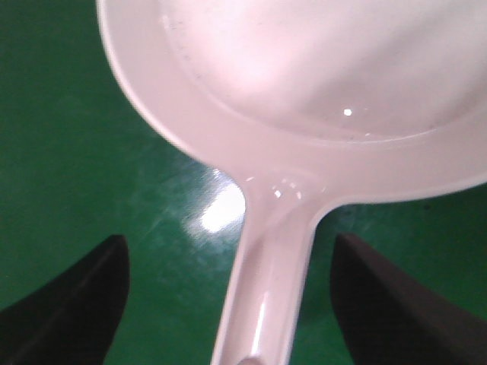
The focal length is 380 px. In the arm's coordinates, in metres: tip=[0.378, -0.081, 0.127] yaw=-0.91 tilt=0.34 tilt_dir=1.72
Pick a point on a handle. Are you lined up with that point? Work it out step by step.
Handle: at (261, 308)
Spot straight below the gripper: (257, 220)
Offset right in the image: about 0.004 m
Offset up in the image: about -0.034 m
Image right, in the arm's axes = (cos(yaw), sin(yaw)) = (cos(-0.91), sin(-0.91)) = (0.614, -0.790)
Image up, in the arm's axes = (-sin(yaw), cos(yaw)) = (0.790, 0.614)
Move = offset right * image right + offset up * image up = 0.004 * (0.614, -0.790) + (-0.034) * (0.790, 0.614) = (-0.024, -0.024) m
New position = tip + move = (0.378, -0.081) + (-0.024, -0.024) = (0.354, -0.105) m
Distance to move = sqrt((-0.024)^2 + (-0.024)^2) = 0.034 m
Lined up (within 0.02 m)? 0.034 >= 0.02, so no
